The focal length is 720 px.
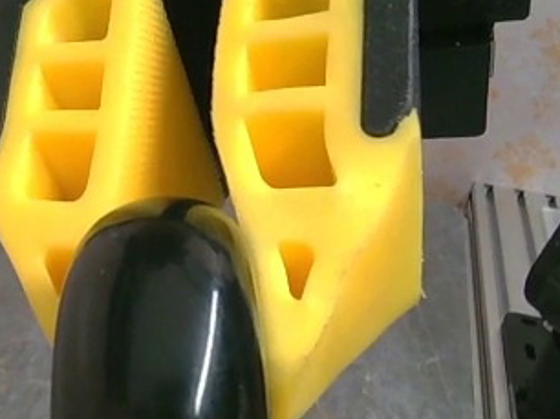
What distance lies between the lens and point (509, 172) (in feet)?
2.514

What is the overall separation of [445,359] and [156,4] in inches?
18.68

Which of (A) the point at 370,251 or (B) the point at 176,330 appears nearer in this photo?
(B) the point at 176,330

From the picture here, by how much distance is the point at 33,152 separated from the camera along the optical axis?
98mm

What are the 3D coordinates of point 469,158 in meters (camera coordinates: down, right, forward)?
(-0.051, 0.187, 0.764)

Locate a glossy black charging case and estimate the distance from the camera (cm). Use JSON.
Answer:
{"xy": [163, 401], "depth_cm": 6.0}

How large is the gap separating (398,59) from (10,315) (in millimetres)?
480

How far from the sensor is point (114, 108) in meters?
0.097

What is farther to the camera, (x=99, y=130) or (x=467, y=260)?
(x=467, y=260)

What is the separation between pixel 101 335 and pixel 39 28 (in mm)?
59

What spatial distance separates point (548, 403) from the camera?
47.7cm

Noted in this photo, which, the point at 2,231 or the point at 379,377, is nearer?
the point at 2,231

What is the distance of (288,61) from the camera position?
3.77 inches

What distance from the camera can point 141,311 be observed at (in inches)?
2.46

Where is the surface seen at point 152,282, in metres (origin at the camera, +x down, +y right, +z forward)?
(0.007, -0.011, 0.064)

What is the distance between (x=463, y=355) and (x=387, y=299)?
478mm

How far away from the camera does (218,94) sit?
93 millimetres

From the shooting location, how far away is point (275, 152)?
94mm
